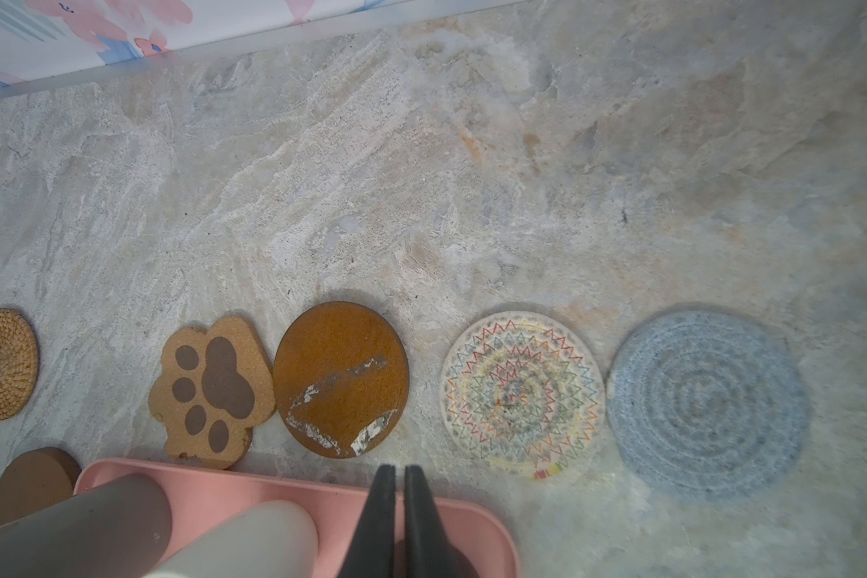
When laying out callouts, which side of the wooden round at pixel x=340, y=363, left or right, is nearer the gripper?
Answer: right
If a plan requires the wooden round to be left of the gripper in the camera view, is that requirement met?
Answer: yes
